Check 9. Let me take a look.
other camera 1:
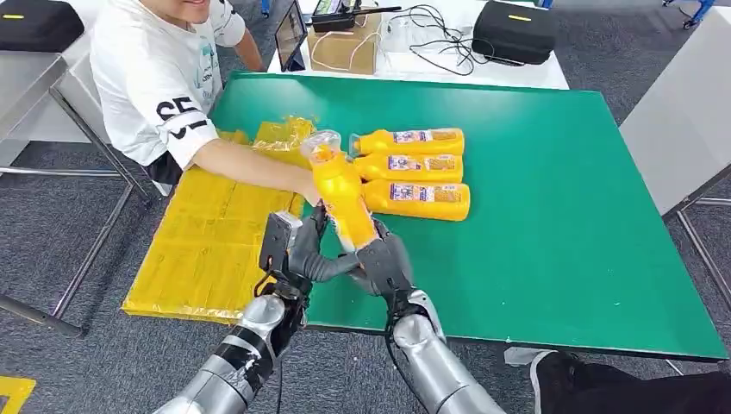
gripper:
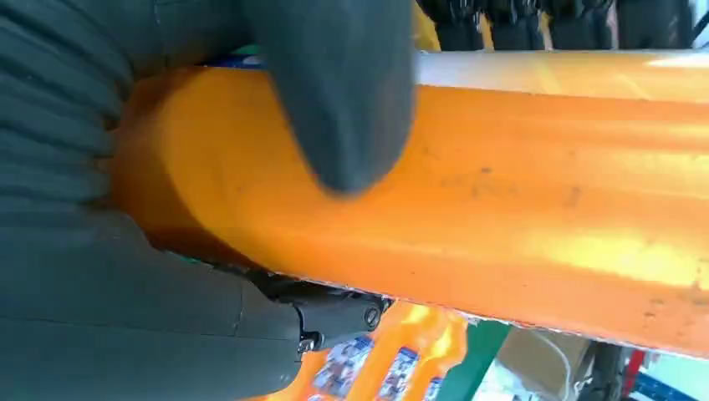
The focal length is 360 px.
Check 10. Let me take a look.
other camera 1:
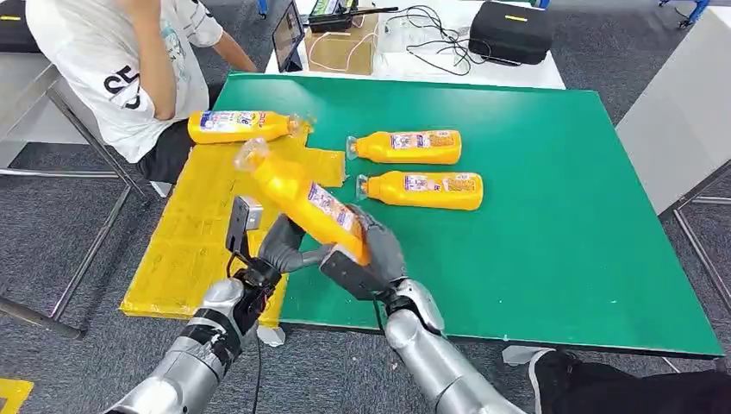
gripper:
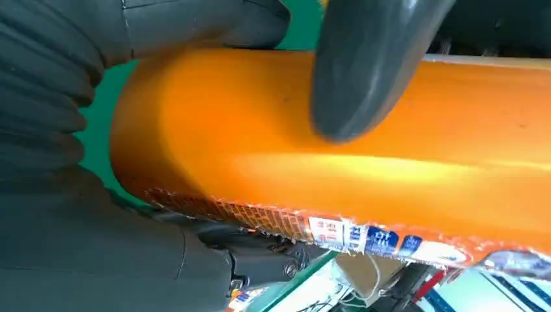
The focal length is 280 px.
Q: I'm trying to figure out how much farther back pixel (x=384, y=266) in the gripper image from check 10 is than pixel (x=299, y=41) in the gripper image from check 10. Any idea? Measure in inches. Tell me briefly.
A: 17.0 in behind.
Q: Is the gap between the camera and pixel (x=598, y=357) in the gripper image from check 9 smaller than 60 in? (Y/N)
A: Y
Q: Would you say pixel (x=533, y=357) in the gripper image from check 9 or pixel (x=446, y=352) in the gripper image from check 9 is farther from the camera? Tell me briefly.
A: It's pixel (x=533, y=357) in the gripper image from check 9.
